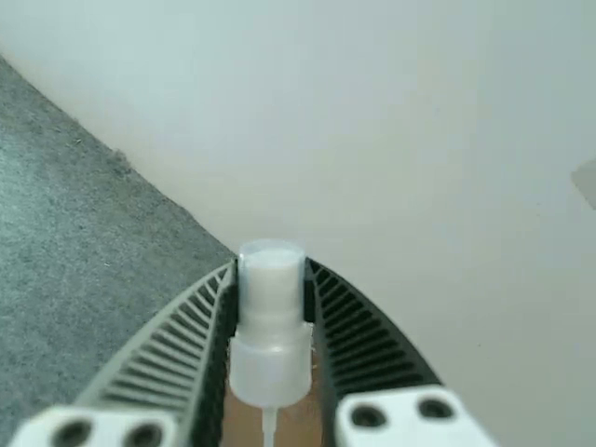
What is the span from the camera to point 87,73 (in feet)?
1.64

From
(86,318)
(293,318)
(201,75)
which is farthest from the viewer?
(201,75)

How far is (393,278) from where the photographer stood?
0.51 meters

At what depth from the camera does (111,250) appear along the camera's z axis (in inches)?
15.60

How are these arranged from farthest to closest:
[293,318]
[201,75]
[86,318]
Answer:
[201,75] > [86,318] > [293,318]

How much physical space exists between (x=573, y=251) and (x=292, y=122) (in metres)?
0.33

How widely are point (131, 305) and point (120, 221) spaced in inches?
3.94

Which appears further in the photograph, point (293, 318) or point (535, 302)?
point (535, 302)

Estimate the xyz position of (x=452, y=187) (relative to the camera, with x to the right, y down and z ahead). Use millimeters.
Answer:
(165, -42, 450)

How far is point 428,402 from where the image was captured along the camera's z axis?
0.08 metres

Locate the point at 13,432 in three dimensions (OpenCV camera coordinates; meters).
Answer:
(-0.177, 0.128, 0.259)

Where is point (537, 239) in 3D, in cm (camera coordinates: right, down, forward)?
(25.6, 1.3, 45.0)

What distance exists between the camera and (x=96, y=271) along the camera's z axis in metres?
0.37

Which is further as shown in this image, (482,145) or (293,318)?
(482,145)

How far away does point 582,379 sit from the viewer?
1.649 feet

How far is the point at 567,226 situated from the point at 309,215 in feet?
0.90

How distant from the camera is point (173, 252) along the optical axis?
44.6 centimetres

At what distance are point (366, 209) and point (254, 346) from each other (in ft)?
1.20

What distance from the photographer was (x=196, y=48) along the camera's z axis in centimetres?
45.4

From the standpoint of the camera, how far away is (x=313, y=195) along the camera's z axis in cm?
49.1

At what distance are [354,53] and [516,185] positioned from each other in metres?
0.21

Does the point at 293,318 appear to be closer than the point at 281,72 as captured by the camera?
Yes

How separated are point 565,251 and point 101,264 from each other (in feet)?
1.53
